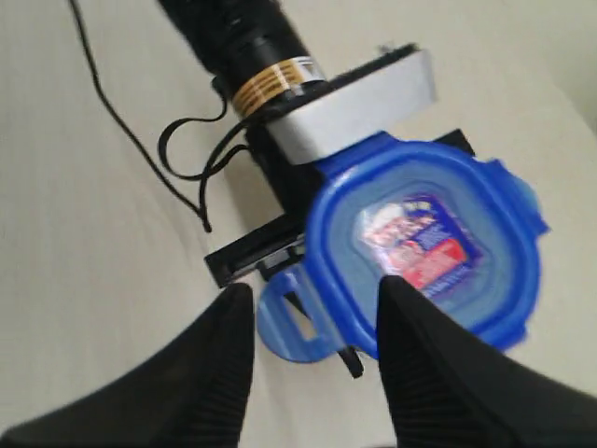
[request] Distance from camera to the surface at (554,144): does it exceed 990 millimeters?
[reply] No.
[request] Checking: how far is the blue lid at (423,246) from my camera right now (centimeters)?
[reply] Around 19.5 centimeters.
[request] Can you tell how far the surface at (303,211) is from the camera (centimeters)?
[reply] Around 24.4 centimeters.
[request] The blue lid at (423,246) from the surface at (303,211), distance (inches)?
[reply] Around 2.8 inches.
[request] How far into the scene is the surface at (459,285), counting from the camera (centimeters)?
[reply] Around 19.0 centimeters.
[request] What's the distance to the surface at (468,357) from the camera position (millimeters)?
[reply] Around 77 millimeters.
